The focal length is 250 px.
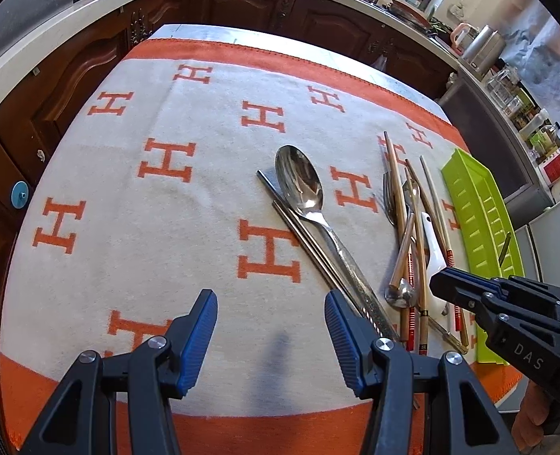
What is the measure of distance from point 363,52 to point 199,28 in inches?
27.93

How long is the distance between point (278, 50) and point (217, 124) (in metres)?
0.244

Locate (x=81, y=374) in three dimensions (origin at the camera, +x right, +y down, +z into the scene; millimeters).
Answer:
(-62, 46, 48)

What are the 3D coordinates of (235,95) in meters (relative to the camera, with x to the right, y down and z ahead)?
(-0.049, -0.150, 0.250)

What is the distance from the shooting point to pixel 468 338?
201 mm

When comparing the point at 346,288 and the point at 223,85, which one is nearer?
the point at 346,288

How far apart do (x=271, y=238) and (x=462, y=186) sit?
0.928 ft

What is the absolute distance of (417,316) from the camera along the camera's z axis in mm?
191

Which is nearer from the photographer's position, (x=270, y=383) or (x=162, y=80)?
(x=270, y=383)

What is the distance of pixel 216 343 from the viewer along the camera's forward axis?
0.143m

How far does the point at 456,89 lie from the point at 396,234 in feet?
3.337

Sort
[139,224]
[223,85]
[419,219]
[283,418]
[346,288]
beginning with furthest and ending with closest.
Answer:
1. [223,85]
2. [419,219]
3. [346,288]
4. [139,224]
5. [283,418]

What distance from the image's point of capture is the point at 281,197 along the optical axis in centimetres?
20.0

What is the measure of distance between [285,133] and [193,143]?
94 millimetres

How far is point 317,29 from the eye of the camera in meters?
0.686

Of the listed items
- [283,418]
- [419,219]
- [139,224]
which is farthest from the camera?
[419,219]

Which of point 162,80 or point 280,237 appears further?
point 162,80

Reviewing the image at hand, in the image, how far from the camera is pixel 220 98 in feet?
0.793

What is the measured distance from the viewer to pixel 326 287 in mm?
182

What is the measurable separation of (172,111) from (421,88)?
3.627 ft

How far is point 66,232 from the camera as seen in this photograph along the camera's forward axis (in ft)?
0.454

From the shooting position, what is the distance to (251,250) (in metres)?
0.178

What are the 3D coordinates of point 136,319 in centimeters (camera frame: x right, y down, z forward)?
(-9.3, 6.0, 13.3)
